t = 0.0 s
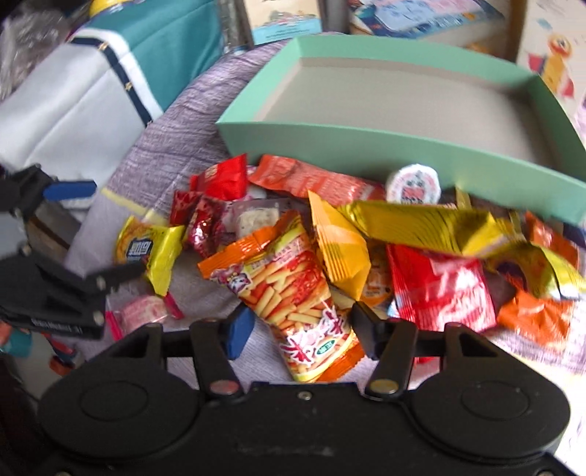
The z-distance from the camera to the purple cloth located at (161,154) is 32.4 cm.
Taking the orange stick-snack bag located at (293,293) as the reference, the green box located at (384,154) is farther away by 7.4 cm.
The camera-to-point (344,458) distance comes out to 3.6 cm.
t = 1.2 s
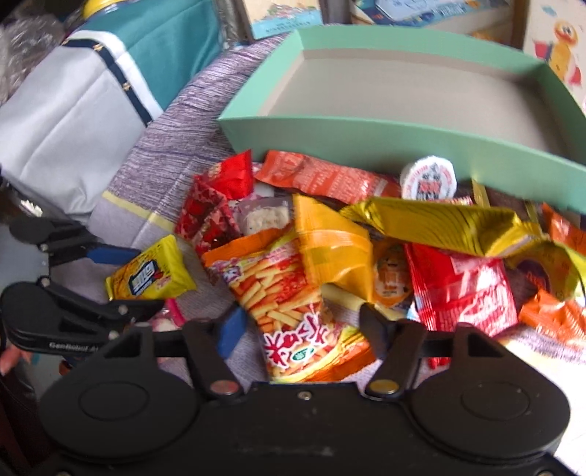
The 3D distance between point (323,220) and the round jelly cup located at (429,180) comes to 9.2 cm.
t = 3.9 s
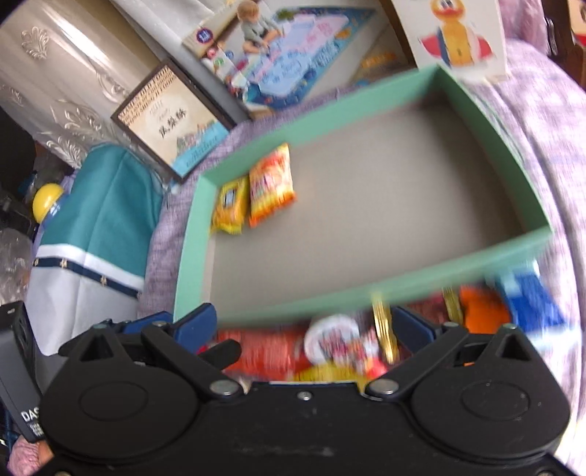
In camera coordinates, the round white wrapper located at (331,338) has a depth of 21.9 cm.
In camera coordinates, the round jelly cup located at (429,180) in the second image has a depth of 18.0 cm.
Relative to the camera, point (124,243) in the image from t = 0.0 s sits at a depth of 22.8 cm.
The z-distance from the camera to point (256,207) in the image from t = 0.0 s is 22.0 cm.
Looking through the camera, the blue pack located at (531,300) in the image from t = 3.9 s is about 15.1 cm away.
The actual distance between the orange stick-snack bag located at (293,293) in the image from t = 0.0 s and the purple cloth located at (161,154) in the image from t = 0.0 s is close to 30.7 cm.
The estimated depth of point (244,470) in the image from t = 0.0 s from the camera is 3.3 cm.
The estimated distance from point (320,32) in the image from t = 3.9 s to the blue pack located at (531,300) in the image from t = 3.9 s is 43.2 cm.
